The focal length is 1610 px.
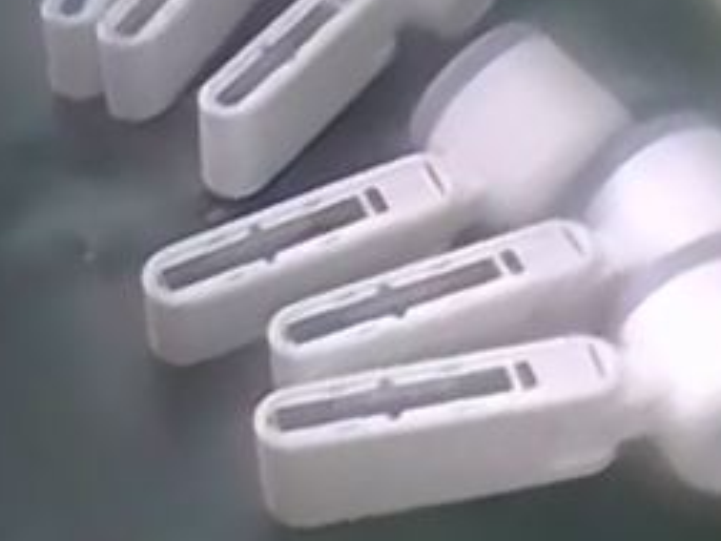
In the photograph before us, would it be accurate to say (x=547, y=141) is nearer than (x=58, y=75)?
Yes

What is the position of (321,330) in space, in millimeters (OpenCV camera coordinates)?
(-11, 17, 458)

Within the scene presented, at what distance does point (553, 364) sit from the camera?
0.448 m

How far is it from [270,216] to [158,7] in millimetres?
116

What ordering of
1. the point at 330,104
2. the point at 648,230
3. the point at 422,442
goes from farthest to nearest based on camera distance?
the point at 330,104
the point at 648,230
the point at 422,442

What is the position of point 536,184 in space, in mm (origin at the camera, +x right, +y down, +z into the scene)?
(54, -26, 495)

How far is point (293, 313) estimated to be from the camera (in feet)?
1.509

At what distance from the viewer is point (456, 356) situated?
453 millimetres

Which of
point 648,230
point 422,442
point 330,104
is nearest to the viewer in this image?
point 422,442

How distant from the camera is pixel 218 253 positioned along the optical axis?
1.541ft

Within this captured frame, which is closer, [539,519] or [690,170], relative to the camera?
[539,519]

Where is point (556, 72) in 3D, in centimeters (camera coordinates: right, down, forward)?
(6.1, -6.2, 50.4)

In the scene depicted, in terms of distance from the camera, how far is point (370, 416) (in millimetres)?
439

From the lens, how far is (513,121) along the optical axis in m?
0.499

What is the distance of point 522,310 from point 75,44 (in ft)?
0.604

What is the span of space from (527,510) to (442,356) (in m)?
0.048

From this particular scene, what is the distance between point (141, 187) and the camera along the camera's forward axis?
1.730ft

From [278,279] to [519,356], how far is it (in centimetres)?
7.3

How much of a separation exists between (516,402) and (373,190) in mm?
84

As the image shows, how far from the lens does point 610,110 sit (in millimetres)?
503

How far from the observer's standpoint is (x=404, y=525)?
439 millimetres

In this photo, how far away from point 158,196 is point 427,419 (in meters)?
0.138

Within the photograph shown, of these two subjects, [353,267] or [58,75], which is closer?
[353,267]
